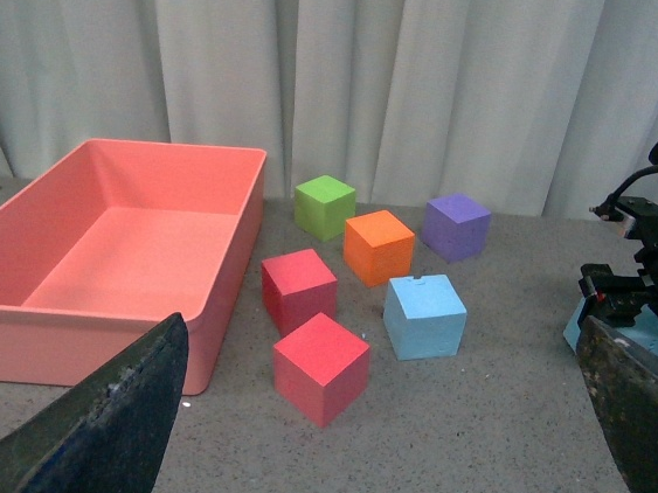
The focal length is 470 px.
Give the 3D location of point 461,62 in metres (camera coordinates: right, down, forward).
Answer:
(0.175, -0.244, 0.613)

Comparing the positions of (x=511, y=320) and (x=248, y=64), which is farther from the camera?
(x=248, y=64)

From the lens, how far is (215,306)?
1.340 ft

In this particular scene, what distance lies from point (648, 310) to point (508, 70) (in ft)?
1.11

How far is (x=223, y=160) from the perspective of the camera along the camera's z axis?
25.05 inches

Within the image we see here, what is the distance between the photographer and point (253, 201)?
0.56m

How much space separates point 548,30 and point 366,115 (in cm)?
25.3

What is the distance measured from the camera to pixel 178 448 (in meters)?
0.38

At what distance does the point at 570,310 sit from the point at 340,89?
0.40m

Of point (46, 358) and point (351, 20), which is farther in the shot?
point (351, 20)

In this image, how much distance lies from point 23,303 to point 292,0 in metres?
0.48

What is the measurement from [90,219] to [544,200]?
2.176 ft

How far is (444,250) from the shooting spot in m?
0.61

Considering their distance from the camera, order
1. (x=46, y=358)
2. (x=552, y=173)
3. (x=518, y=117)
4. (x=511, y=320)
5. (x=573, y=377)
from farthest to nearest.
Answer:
(x=552, y=173), (x=518, y=117), (x=511, y=320), (x=573, y=377), (x=46, y=358)

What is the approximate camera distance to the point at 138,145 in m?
0.63

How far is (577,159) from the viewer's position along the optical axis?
0.68 m

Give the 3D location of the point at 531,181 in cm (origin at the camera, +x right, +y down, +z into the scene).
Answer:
(30.2, -9.7, 69.0)

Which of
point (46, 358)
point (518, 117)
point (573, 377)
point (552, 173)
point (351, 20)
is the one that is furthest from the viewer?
point (552, 173)

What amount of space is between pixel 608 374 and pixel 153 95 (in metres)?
0.72

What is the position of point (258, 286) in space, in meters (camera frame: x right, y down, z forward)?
(-0.082, 0.047, 0.551)

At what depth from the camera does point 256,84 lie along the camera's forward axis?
25.35 inches

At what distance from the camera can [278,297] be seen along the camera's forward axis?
46.2cm

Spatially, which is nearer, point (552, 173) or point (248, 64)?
point (248, 64)
